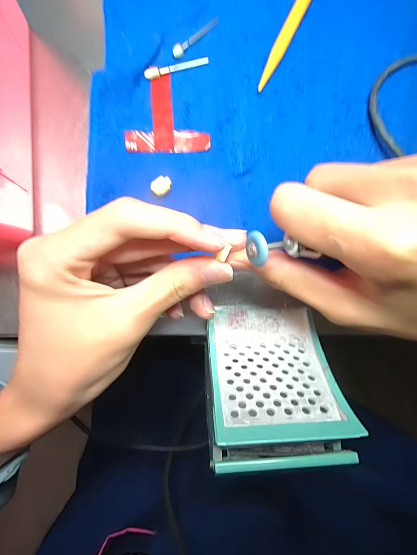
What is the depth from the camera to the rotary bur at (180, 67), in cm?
20.3
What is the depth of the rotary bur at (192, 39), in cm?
20.4
